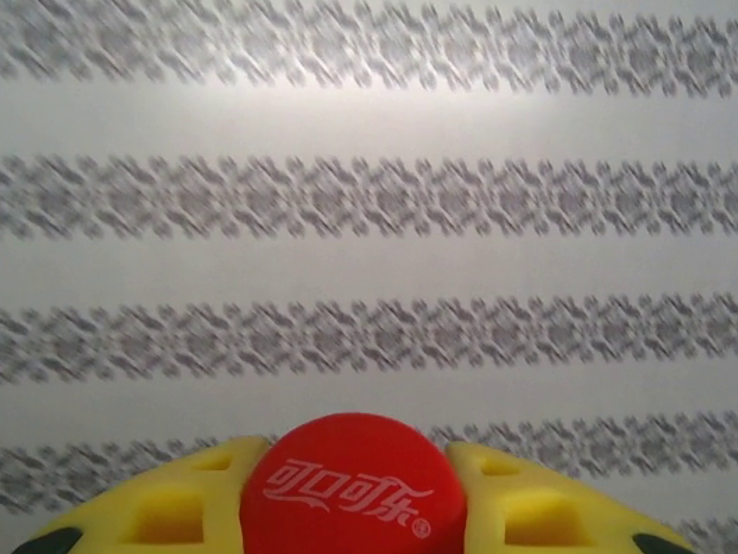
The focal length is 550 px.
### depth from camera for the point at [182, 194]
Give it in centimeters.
48.4 centimeters or so.

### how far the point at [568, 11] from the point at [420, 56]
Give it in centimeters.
I get 14.5 centimeters.

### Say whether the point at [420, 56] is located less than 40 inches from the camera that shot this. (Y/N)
Y.

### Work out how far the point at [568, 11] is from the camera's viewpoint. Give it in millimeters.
I'd say 505 millimeters.

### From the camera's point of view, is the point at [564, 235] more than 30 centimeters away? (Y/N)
Y.

